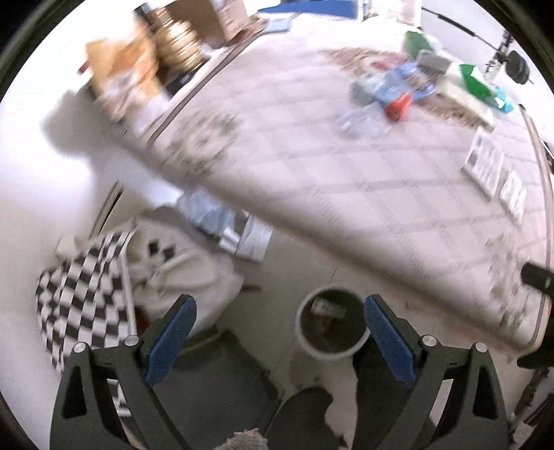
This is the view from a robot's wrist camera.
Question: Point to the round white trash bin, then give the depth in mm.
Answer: 331,350, 631mm

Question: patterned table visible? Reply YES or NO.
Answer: YES

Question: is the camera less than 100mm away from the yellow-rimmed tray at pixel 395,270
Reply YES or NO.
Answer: not found

